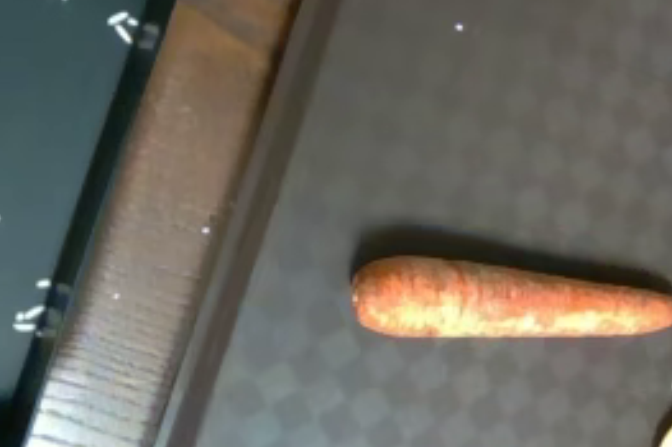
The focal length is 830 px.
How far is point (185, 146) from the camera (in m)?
0.283
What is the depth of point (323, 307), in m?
0.296
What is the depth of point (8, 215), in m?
0.268
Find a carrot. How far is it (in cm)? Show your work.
Location: (425, 297)
Edges: (518, 272), (518, 335)
Span in the image = 335 - 272 = 63 px
True span ≈ 2.3 cm
Distance = focal length × true span / span in the image = 830 × 2.3 / 63 = 30.3 cm
